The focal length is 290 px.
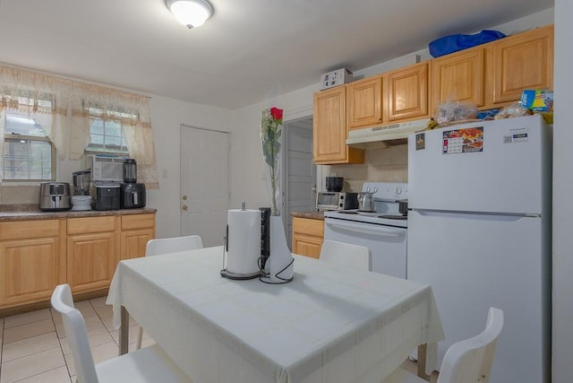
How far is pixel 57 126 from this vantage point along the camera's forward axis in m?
3.15

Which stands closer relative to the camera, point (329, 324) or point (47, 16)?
point (329, 324)

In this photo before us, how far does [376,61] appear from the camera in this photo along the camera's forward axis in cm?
288

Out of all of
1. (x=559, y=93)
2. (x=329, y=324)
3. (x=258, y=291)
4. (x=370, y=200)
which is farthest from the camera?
(x=370, y=200)

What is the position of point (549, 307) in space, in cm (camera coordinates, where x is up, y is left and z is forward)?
(-60, -137, 152)

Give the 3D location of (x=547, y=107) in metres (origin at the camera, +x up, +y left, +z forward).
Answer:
(0.45, -1.38, 1.55)

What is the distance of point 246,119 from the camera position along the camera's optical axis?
450 centimetres

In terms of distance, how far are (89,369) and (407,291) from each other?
1.00m

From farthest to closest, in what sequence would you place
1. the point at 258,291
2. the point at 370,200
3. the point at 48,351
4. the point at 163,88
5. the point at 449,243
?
the point at 163,88 → the point at 370,200 → the point at 48,351 → the point at 449,243 → the point at 258,291

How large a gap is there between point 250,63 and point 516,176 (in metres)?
2.41

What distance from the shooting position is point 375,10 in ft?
6.69

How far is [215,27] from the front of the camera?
2266mm

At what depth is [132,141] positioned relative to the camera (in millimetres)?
3654

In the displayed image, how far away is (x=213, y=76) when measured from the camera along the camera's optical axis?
3287 millimetres

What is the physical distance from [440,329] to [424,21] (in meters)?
2.12

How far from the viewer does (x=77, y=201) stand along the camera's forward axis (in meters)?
3.11

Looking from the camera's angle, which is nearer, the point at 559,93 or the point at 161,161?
the point at 559,93

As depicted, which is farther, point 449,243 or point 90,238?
point 90,238

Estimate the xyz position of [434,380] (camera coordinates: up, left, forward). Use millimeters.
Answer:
(-1147, -900, 1779)

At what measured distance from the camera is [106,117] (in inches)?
136

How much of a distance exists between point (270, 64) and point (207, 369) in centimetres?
276

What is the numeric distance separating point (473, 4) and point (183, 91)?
10.4 ft

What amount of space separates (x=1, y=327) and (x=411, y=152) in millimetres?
3547
